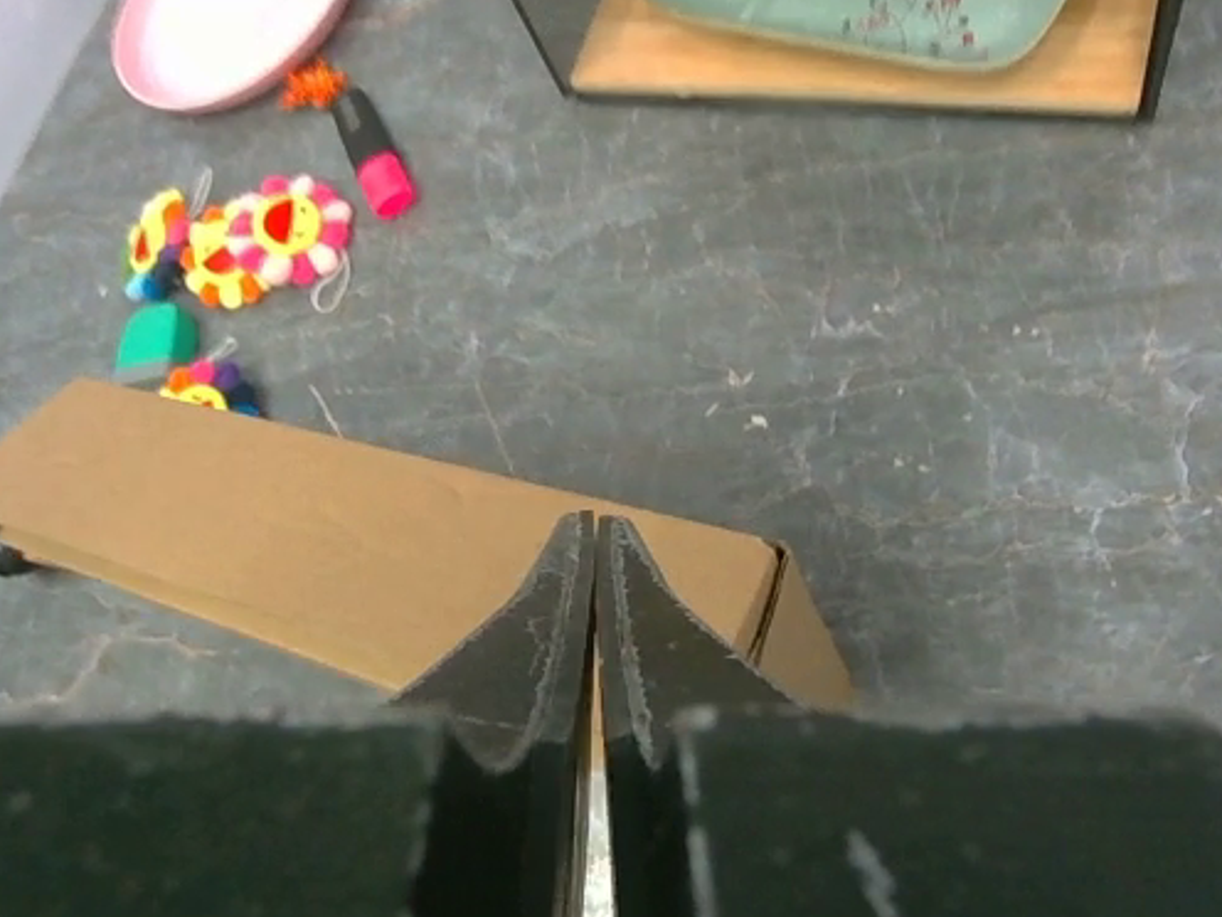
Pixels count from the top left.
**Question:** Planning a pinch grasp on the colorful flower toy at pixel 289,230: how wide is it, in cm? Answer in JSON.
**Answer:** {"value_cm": 7.0}

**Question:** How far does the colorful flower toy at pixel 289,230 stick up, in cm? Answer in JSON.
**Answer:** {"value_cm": 3.1}

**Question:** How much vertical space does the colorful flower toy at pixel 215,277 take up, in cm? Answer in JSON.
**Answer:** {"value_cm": 2.7}

